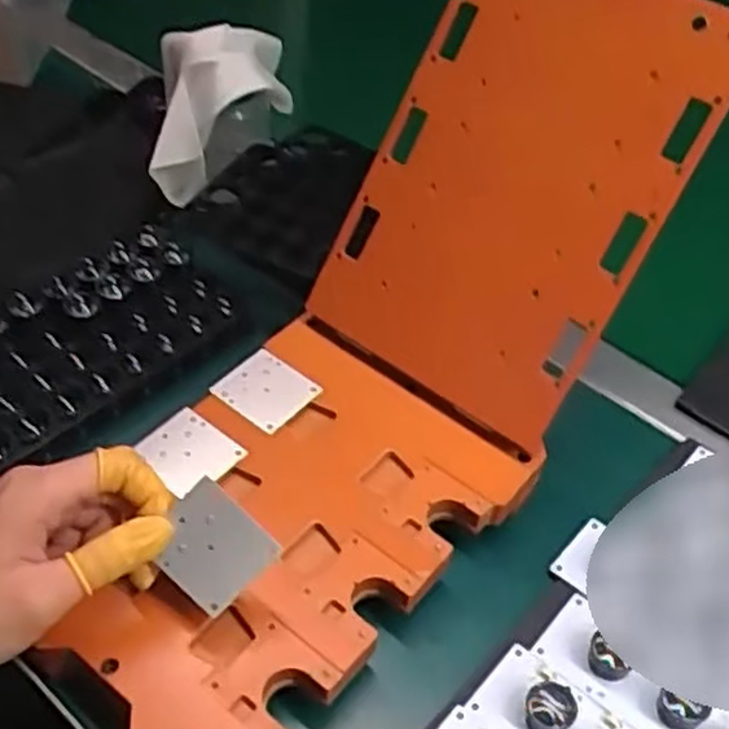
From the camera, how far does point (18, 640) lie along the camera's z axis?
353mm

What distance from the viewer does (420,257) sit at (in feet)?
1.631

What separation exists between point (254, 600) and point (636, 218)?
10.32 inches

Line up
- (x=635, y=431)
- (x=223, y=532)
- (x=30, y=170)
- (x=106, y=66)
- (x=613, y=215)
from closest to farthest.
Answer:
(x=223, y=532), (x=613, y=215), (x=635, y=431), (x=30, y=170), (x=106, y=66)

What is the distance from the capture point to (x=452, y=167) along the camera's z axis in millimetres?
489

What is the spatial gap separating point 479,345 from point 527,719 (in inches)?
7.53

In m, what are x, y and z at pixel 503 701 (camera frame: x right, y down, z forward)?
(0.065, 0.159, 0.411)

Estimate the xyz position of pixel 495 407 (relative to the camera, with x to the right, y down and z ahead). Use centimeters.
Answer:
(7.1, 2.3, 47.8)

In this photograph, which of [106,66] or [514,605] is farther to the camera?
[106,66]

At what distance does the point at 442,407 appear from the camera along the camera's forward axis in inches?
19.44

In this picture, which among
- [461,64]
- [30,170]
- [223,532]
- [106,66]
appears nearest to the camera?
[223,532]

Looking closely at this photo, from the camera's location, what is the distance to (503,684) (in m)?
0.416

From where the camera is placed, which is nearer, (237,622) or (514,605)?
(237,622)

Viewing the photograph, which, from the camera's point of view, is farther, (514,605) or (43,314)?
(43,314)

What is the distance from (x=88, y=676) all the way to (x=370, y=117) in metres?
0.998

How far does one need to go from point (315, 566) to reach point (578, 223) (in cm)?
21.7

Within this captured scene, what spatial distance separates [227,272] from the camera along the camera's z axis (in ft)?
2.009

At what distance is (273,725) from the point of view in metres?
0.372

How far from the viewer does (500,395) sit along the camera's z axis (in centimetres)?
47.6

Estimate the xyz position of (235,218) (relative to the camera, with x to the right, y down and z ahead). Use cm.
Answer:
(-8.4, -9.5, 57.4)

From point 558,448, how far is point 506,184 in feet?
0.515

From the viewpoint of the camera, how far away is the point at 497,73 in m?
0.481

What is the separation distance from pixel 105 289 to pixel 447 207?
21.5cm
